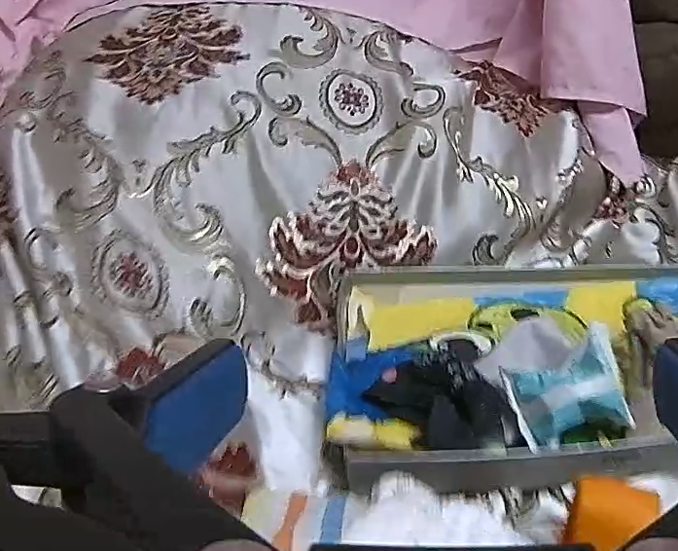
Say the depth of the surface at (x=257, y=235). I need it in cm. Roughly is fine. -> approximately 61cm
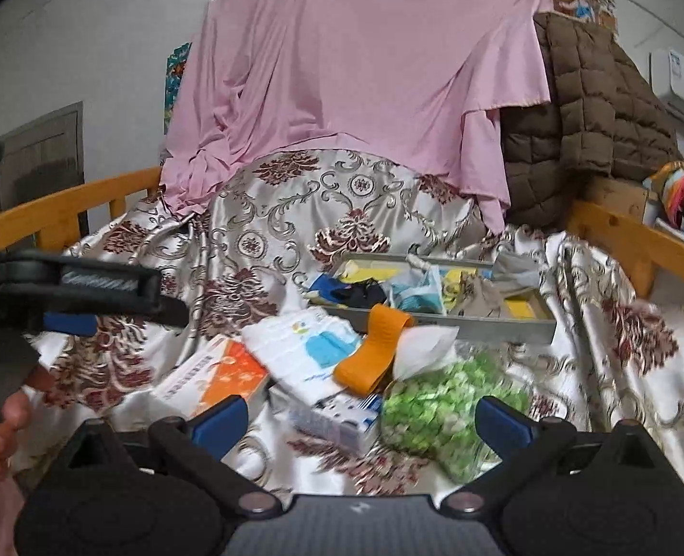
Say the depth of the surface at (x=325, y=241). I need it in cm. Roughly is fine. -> approximately 71cm
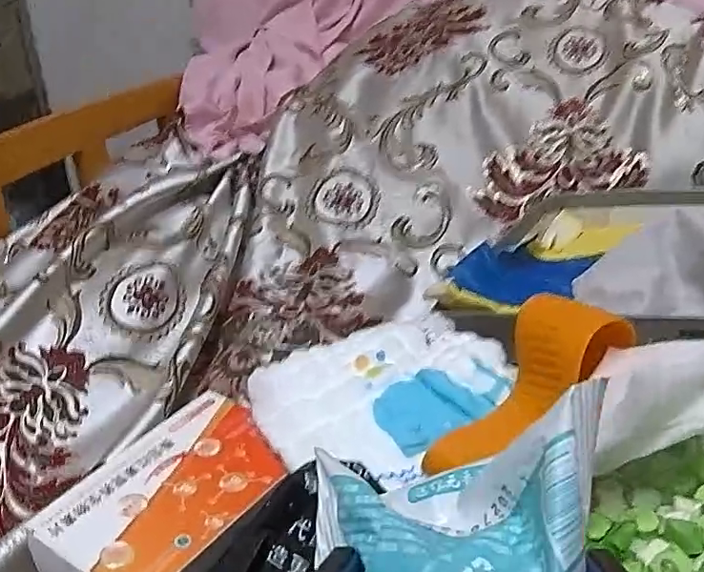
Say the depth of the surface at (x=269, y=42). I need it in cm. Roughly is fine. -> approximately 102cm
